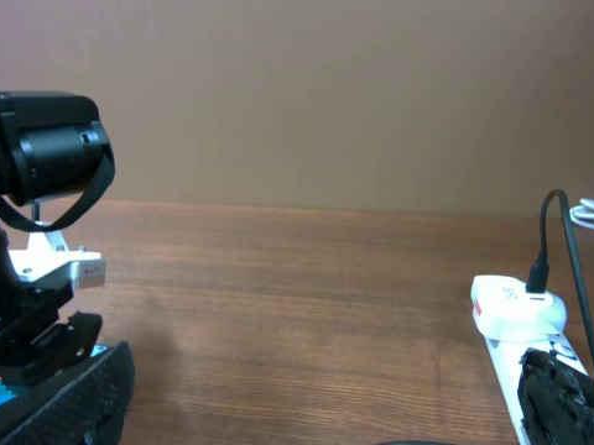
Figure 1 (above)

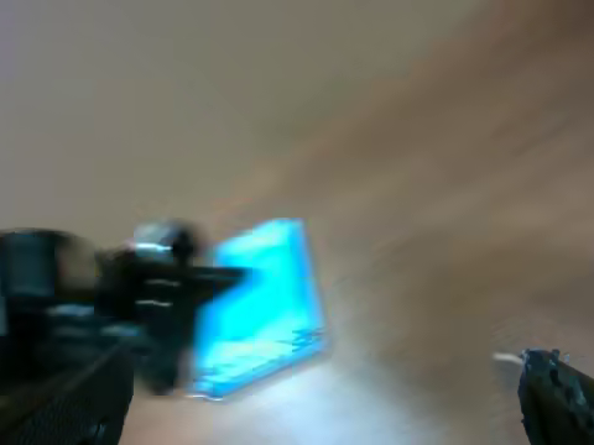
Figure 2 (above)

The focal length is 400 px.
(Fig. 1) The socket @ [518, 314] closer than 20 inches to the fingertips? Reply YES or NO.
YES
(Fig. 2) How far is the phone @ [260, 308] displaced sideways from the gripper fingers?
Probably 1.7 inches left.
